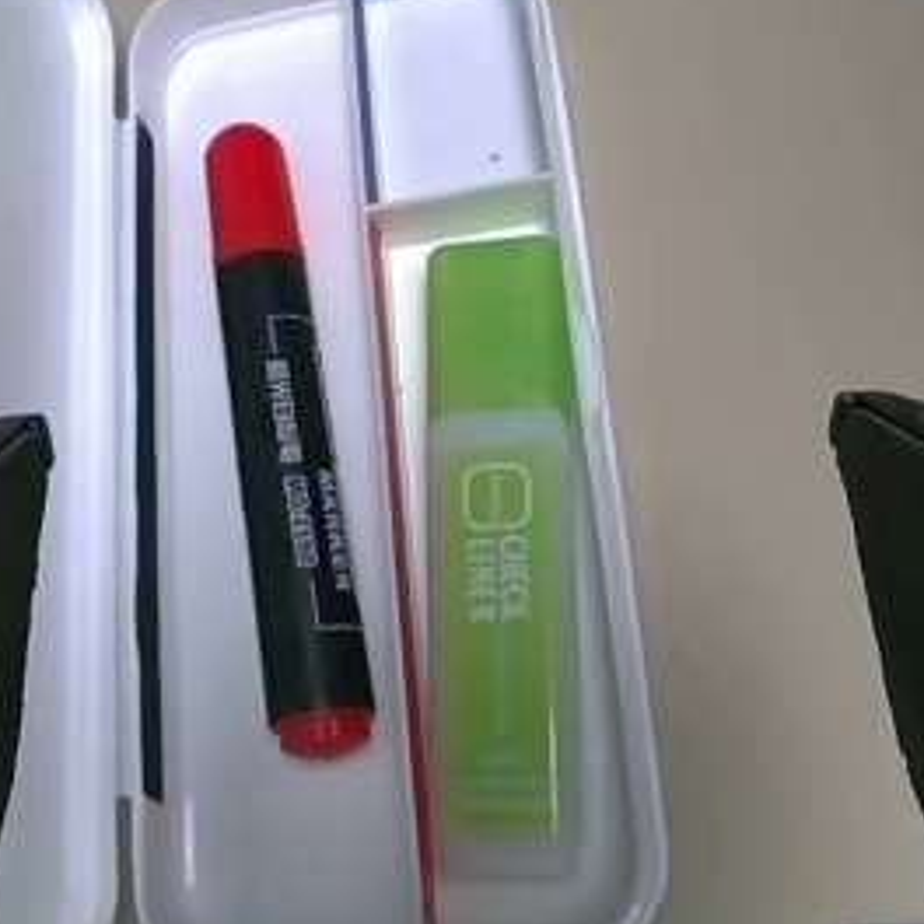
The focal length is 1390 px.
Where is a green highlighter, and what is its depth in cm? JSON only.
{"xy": [502, 383], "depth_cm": 24.2}
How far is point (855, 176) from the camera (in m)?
0.253
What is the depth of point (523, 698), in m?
0.222
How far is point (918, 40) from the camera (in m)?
0.260
